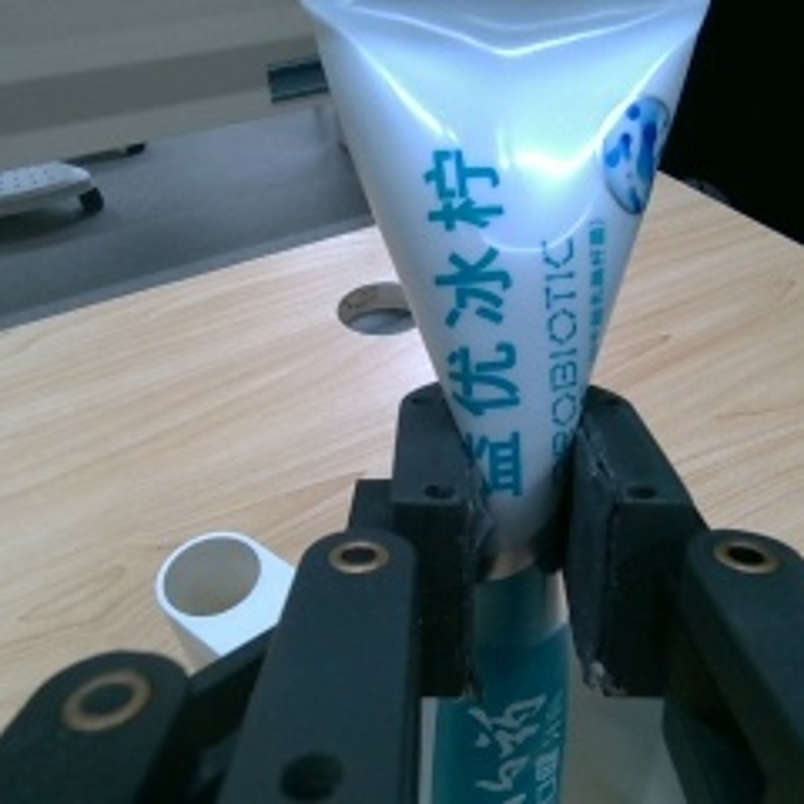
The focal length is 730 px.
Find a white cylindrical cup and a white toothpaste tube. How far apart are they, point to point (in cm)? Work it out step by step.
White cylindrical cup: pixel (226, 577), depth ≈ 15.3 cm
White toothpaste tube: pixel (507, 98), depth ≈ 7.2 cm
Difference across the image ≈ 8.4 cm
Depth difference = 15.3 − 7.2 = 8.1 cm
Total distance = √(difference across the image² + depth difference²) = √(8.4² + 8.1²) = 11.7 cm
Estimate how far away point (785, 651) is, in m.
0.059
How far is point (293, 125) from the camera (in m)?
2.103
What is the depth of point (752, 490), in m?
0.291
